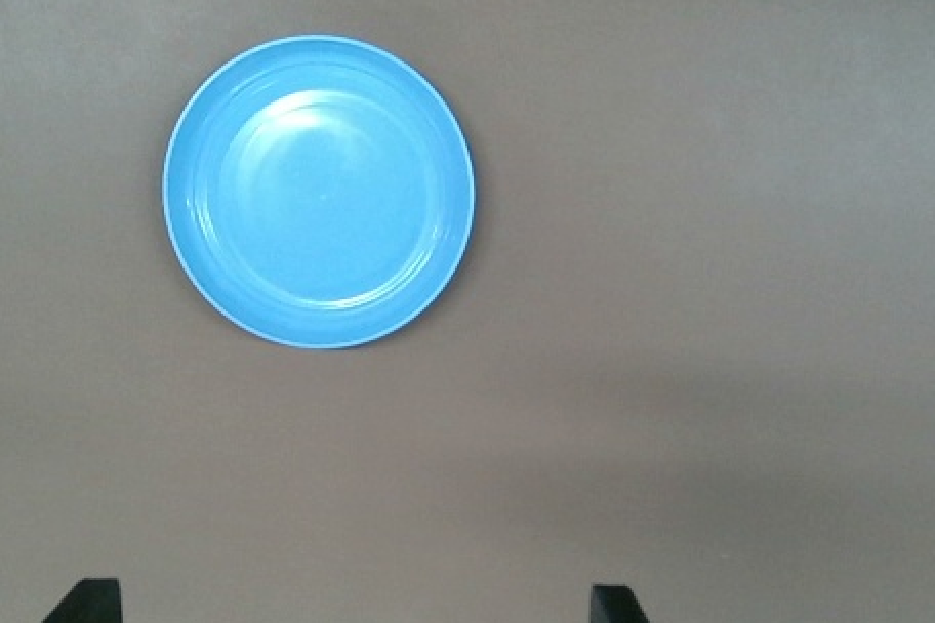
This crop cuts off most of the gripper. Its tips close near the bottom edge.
Along the tool's pointing axis, how far past the tip is the blue plate near (x=316, y=164) in cm? Just the number.
37.3

Looking at this frame, should the TCP go left to align with the blue plate near (x=316, y=164)? Answer yes or no.
yes

Where is the blue plate near (x=316, y=164) vertically relative to where my hand is pointing, in the wrist camera image in cm? Just the number. Count up as positive.
+11.3

